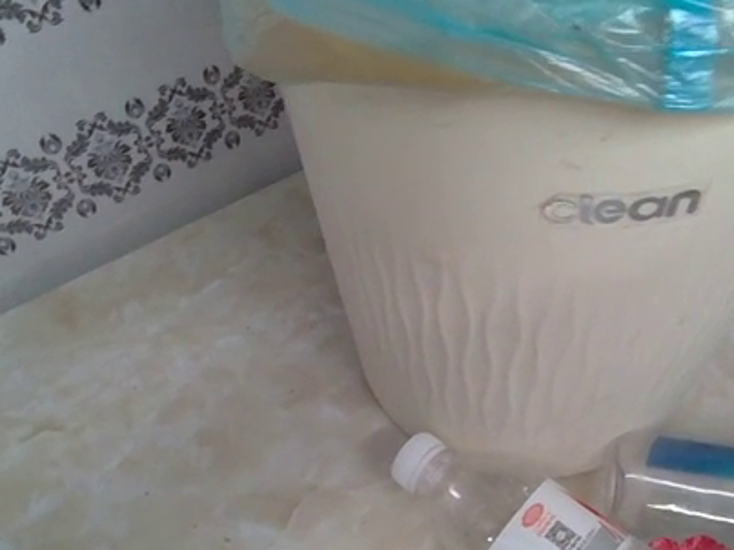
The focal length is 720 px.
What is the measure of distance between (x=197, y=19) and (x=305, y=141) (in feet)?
0.852

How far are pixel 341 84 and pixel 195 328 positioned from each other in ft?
1.034

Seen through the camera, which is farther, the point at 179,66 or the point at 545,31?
the point at 179,66

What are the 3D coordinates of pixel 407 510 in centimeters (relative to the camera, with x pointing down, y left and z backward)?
(13.5, -2.3, -40.0)

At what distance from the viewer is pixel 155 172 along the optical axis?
21.68 inches

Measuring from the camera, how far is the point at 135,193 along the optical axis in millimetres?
553

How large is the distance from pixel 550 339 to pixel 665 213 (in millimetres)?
80

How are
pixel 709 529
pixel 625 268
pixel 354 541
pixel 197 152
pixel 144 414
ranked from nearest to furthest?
pixel 625 268, pixel 709 529, pixel 354 541, pixel 144 414, pixel 197 152

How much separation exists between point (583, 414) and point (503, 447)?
0.056 metres

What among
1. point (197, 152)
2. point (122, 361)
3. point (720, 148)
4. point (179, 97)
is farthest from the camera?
point (197, 152)

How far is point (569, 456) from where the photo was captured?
377 mm

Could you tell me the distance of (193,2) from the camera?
496 mm

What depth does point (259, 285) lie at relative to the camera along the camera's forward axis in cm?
52.6

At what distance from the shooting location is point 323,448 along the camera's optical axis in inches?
17.01

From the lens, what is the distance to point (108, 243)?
563 millimetres

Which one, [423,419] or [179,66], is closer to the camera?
[423,419]

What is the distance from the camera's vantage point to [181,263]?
0.548m

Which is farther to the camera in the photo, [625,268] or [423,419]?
[423,419]

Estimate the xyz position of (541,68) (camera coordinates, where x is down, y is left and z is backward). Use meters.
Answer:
(-0.050, -0.043, -0.175)

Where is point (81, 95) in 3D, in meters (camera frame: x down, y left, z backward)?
(-0.115, 0.184, -0.489)

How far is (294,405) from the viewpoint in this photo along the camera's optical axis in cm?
45.5

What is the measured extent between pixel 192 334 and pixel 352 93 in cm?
31.5

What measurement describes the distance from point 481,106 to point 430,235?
0.069 m
